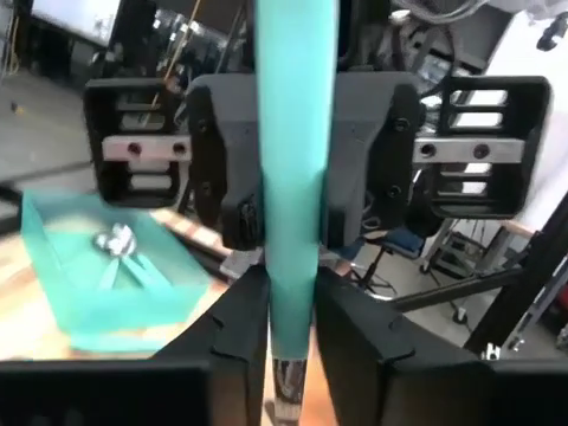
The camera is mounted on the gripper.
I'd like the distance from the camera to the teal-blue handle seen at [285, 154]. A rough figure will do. 8 cm
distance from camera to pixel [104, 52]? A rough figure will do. 434 cm
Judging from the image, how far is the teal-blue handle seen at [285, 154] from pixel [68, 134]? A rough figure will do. 413 cm
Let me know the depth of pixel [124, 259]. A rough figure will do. 56 cm
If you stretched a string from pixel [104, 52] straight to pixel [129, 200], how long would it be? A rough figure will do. 499 cm
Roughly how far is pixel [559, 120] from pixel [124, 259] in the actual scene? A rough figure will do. 456 cm
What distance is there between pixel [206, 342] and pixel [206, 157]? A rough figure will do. 10 cm
